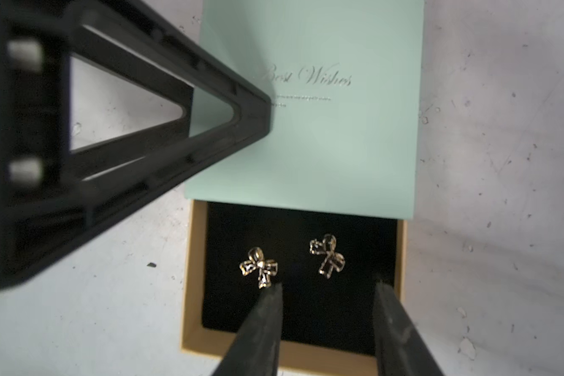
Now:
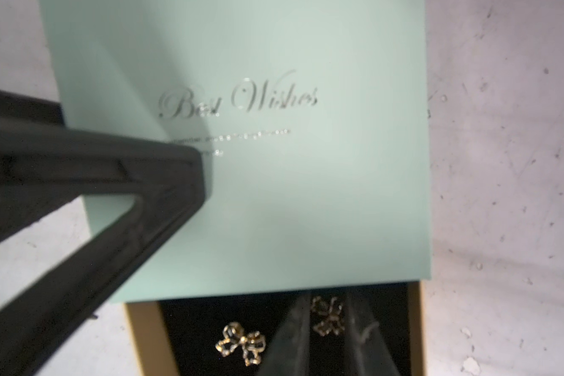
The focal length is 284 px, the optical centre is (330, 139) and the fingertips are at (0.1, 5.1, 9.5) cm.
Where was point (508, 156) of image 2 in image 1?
[489, 156]
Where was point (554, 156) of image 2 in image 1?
[526, 158]
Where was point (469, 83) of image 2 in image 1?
[456, 100]
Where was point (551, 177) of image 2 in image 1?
[525, 176]
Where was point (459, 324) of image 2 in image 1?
[455, 303]
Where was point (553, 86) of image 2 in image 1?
[520, 106]
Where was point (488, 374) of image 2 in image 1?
[483, 359]
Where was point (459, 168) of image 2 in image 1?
[450, 163]
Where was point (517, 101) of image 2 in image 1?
[494, 115]
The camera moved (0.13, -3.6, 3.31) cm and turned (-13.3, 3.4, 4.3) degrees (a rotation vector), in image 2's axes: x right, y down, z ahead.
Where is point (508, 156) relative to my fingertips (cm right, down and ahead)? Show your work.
Same point in image 1: (489, 156)
Lens distortion: small
Corrected for the turn = (489, 156) rotated by (13.3, -3.4, -4.3) degrees = (468, 79)
Parallax in y = 79 − 156 = -77 px
Pixels from centre = 79 − 139 = -60 px
Depth = (focal length × move down − pixels from centre × move ahead) ÷ parallax = (284 × (-3.6) − (-60) × 3.31) ÷ (-77) = (-1022.4 − (-198.6)) ÷ (-77) = -823.8 ÷ (-77) = 10.7 cm
Right of the camera = (x − centre x) × depth ÷ focal length = (508 − 330) × 10.7 ÷ 284 = 6.7 cm
Down from the camera = (y − centre y) × depth ÷ focal length = (156 − 139) × 10.7 ÷ 284 = 0.6 cm
Offset = (right, down, depth) − fingertips = (6.7, 0.6, 10.7) − (0.1, 5.1, 9.5) = (6.6, -4.5, 1.2) cm
Is that point where the fingertips would close? no
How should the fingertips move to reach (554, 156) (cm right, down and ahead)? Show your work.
Same point in image 1: (526, 158)
Lens distortion: small
Corrected for the turn = (526, 158) rotated by (13.3, -3.4, -4.3) degrees = (504, 78)
Parallax in y = 78 − 156 = -78 px
Pixels from centre = 78 − 139 = -61 px
Depth = (focal length × move down − pixels from centre × move ahead) ÷ parallax = (284 × (-3.6) − (-61) × 3.31) ÷ (-78) = (-1022.4 − (-201.91)) ÷ (-78) = -820.49 ÷ (-78) = 10.5 cm
Right of the camera = (x − centre x) × depth ÷ focal length = (554 − 330) × 10.5 ÷ 284 = 8.3 cm
Down from the camera = (y − centre y) × depth ÷ focal length = (156 − 139) × 10.5 ÷ 284 = 0.6 cm
Offset = (right, down, depth) − fingertips = (8.3, 0.6, 10.5) − (0.1, 5.1, 9.5) = (8.2, -4.5, 1.0) cm
Is that point where the fingertips would close? no
